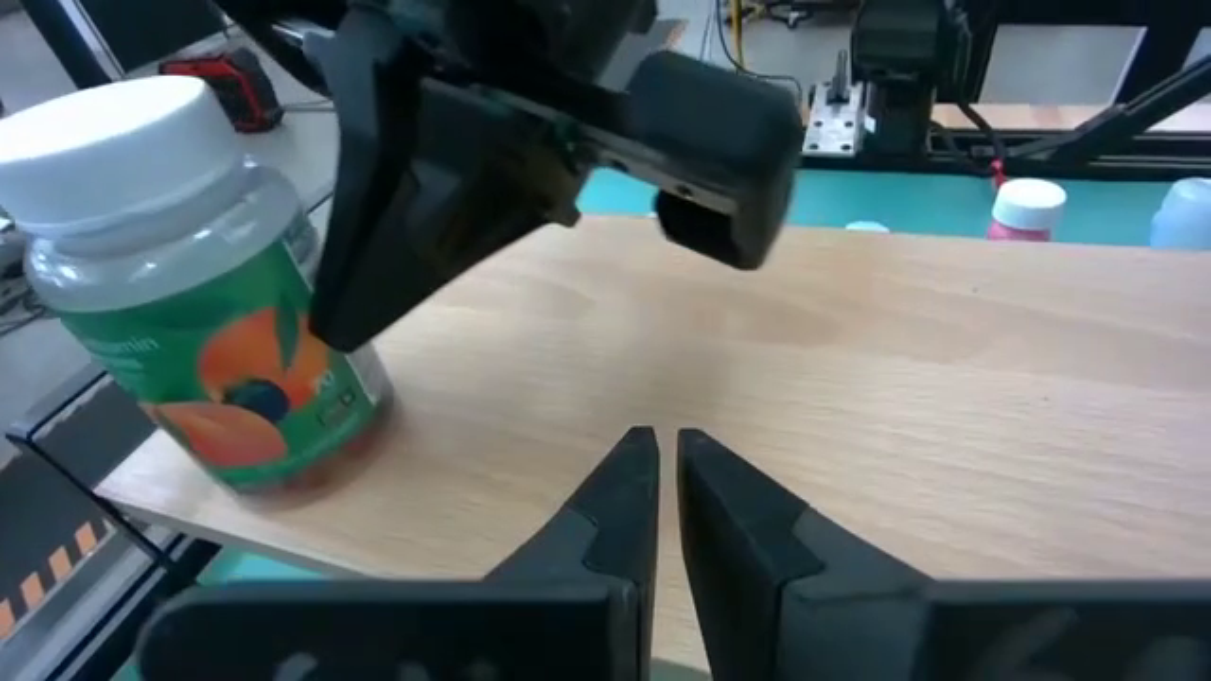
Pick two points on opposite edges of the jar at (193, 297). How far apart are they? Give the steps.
True span ≈ 11.6 cm
Opposite edges: (89, 90), (283, 477)
Span in pixels = √((283 − 89)² + (477 − 90)²) = 433 px
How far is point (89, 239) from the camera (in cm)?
13.8
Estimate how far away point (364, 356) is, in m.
0.20
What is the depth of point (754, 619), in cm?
6.5
